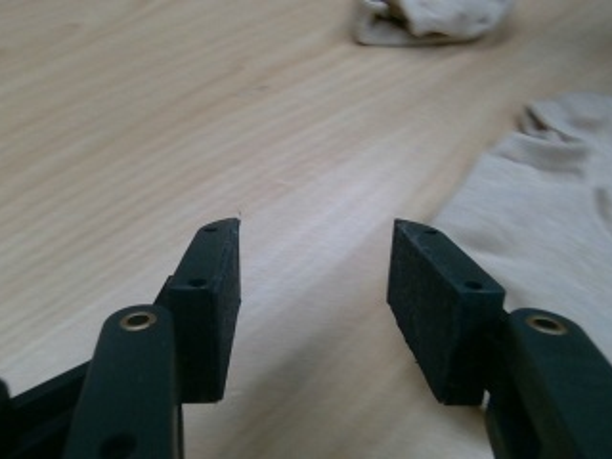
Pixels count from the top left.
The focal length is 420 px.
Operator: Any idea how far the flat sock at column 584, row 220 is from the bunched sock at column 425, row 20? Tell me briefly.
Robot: 5.1 inches
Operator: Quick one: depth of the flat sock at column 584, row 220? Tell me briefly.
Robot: About 6.8 inches from the camera.
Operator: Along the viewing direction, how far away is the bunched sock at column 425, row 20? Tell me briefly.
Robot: Approximately 8.9 inches.
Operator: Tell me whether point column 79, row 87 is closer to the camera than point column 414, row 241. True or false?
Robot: false
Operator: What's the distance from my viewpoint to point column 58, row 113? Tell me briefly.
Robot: Depth: 7.3 inches.
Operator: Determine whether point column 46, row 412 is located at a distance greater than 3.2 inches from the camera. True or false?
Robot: false
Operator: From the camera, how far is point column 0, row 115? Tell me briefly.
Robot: 7.2 inches.
